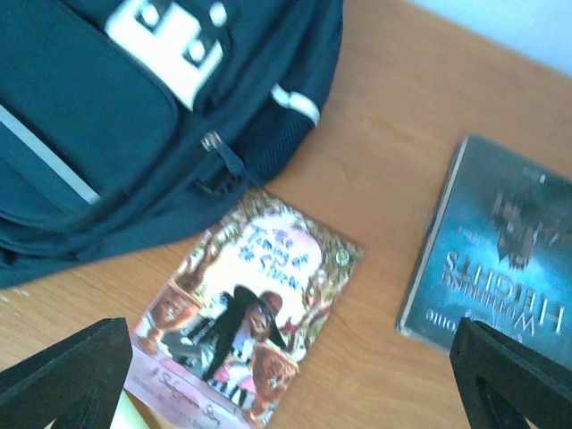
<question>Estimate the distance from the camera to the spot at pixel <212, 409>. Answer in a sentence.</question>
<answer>Seen from the camera, the spot at pixel <212, 409> lies at a depth of 26.7 cm.</answer>
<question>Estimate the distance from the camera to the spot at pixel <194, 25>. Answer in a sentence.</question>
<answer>Seen from the camera, the spot at pixel <194, 25> lies at a depth of 29.4 cm.</answer>
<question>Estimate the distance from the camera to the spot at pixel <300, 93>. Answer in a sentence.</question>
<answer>Seen from the camera, the spot at pixel <300, 93> lies at a depth of 30.6 cm.</answer>
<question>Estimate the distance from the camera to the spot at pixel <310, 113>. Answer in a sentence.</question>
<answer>Seen from the camera, the spot at pixel <310, 113> lies at a depth of 30.6 cm.</answer>
